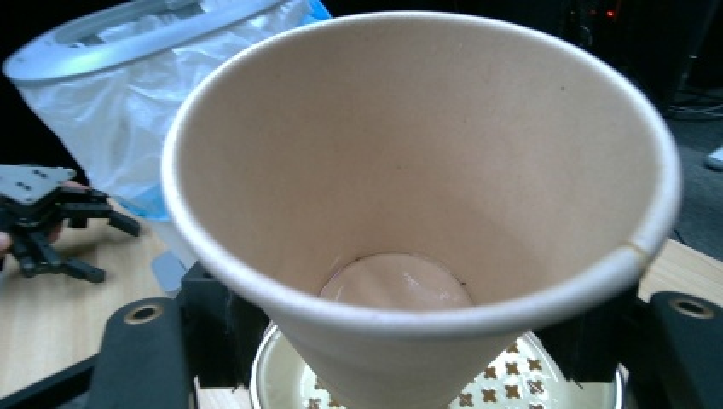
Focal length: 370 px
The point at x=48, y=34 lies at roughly 27.9 cm from the camera.
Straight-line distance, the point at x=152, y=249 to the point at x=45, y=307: 12.3 cm.
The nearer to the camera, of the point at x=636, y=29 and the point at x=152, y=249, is the point at x=152, y=249.
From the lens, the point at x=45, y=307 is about 41.5 cm away.
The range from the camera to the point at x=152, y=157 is 23.7 cm.
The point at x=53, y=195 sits 41.9 cm from the camera.
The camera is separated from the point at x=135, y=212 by 29.6 cm.
